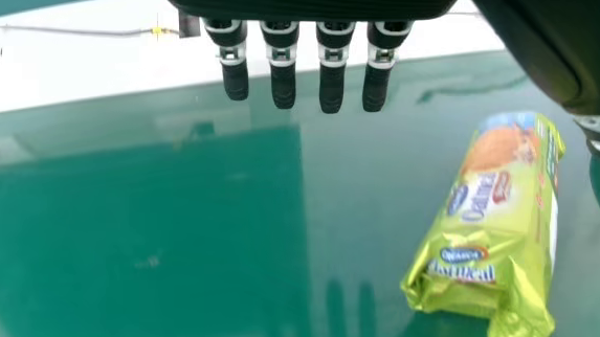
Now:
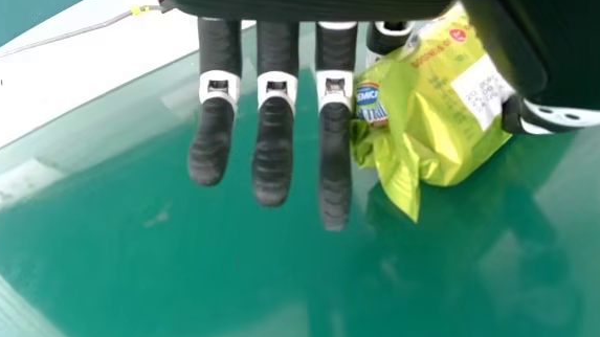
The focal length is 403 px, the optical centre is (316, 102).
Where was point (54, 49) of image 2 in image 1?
[66, 39]
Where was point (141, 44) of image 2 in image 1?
[154, 63]
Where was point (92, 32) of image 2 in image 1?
[108, 35]
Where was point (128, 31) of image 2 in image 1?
[144, 46]
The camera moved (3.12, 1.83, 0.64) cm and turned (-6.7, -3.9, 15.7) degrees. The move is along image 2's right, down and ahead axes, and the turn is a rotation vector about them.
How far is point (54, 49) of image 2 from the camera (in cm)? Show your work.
Match in image 1: (66, 39)
Lens distortion: too large to triangulate
Depth ~ 39.3 cm
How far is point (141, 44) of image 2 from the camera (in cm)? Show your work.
Match in image 1: (154, 63)
Lens distortion: too large to triangulate
Depth ~ 40.6 cm
